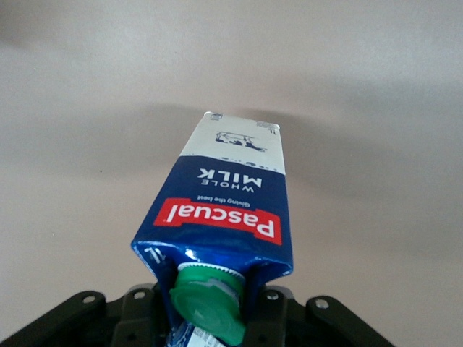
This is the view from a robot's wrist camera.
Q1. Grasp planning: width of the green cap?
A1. 0.03 meters

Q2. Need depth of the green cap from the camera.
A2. 0.11 meters

